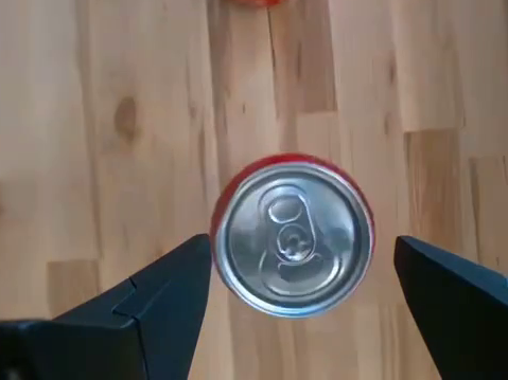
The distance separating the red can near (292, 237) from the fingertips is 0.011m.
